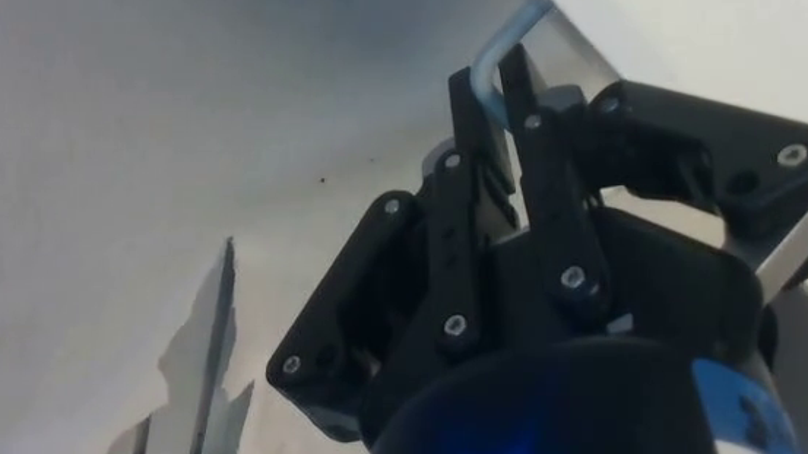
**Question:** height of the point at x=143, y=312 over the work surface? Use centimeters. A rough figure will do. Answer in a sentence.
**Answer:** It's 0 cm up.

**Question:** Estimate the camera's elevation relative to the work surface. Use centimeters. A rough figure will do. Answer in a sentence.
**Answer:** It's 50 cm up.

